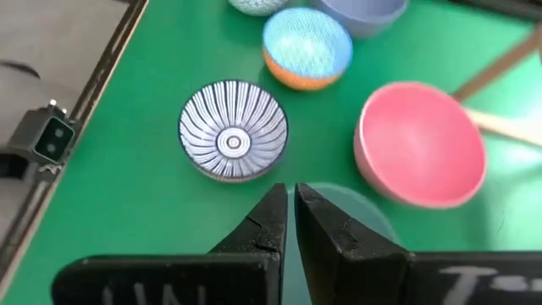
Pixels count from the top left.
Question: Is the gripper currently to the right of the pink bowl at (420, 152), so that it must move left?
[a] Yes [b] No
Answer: [b]

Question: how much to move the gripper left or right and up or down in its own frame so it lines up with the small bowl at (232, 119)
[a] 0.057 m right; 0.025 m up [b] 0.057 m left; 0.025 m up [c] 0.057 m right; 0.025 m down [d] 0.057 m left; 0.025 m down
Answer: [d]

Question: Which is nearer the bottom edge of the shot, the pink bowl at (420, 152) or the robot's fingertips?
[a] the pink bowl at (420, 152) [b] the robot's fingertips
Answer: [b]

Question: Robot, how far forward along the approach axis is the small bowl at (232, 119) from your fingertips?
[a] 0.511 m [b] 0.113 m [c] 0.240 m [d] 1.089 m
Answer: [c]

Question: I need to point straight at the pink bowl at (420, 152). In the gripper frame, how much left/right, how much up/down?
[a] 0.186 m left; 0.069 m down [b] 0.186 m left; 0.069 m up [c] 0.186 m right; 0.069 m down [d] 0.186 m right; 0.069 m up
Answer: [c]

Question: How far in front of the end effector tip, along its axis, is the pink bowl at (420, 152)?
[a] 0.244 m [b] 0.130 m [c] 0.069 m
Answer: [a]

